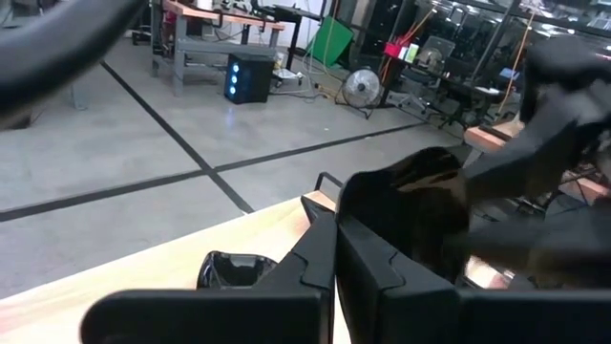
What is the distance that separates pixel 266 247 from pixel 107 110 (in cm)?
280.8

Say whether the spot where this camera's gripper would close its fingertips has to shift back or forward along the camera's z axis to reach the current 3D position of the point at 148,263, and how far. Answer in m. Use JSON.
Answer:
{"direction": "forward", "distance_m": 0.183}

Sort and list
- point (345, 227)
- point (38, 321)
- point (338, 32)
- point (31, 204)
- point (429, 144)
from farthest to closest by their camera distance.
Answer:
point (338, 32)
point (429, 144)
point (31, 204)
point (38, 321)
point (345, 227)

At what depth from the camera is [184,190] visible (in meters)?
1.953

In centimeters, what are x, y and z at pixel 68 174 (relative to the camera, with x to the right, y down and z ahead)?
(-141.3, -0.4, 180.9)

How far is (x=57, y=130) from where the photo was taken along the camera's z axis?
2146mm

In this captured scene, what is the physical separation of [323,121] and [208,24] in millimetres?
1632

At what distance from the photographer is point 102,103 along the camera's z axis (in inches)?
103.46

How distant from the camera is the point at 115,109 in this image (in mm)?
2611

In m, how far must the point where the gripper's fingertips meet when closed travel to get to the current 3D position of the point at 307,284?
0.051

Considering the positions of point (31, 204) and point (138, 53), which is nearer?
point (31, 204)

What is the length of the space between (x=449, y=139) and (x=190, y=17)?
134.11 inches

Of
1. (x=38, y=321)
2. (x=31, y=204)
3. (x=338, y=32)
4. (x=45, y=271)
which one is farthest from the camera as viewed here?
(x=338, y=32)

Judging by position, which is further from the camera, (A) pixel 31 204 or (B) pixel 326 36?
(B) pixel 326 36

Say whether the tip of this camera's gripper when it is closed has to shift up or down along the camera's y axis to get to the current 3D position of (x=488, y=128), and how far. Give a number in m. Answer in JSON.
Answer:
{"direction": "up", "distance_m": 0.281}

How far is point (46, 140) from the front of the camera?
2023mm

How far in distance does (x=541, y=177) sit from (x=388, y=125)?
4.002 m

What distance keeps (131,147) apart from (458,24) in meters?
4.153

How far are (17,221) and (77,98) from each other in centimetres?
142.0

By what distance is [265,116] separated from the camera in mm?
3273

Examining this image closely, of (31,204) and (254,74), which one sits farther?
(254,74)

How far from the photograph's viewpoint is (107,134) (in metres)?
2.271

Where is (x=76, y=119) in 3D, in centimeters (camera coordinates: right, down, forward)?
(-175.3, -41.9, 232.6)

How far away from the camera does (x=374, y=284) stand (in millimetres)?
63

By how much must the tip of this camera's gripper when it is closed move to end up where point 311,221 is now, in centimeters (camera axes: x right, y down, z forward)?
(-0.5, 3.7, 26.8)

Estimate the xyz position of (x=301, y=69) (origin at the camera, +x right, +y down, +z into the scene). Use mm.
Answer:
(-98, -1651, 4831)

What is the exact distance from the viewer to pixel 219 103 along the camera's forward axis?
128.49 inches
